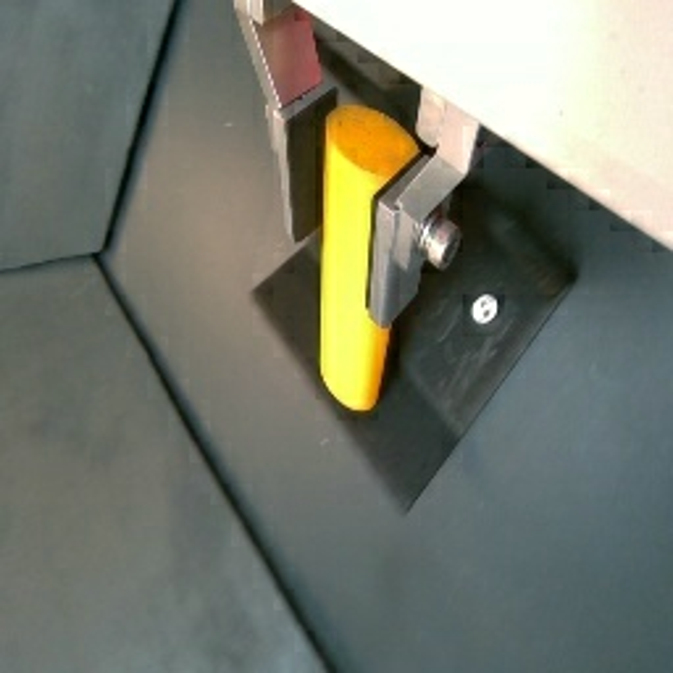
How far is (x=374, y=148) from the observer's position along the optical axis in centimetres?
12.9

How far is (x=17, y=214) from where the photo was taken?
34.3 cm

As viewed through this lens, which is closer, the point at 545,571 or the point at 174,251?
the point at 545,571

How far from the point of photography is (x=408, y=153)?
0.13 metres

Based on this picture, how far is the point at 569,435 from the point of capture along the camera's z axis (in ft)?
0.61

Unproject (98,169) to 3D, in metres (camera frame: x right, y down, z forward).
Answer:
(-0.187, -0.102, 0.331)

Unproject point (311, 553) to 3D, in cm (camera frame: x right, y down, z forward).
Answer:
(-1.2, 10.8, 27.1)

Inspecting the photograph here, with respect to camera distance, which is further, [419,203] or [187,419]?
[187,419]

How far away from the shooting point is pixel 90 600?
273 millimetres

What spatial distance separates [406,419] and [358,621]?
11.6cm

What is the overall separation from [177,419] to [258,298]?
13.5cm

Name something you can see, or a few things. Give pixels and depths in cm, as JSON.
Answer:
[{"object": "peg", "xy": [350, 316], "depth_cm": 16.2}]

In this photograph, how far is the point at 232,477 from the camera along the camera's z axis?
0.996ft

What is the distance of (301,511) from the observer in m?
0.27

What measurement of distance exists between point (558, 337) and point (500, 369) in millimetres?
27

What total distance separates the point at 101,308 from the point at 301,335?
0.22 metres

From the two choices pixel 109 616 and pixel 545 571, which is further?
pixel 109 616

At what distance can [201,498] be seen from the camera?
0.30m
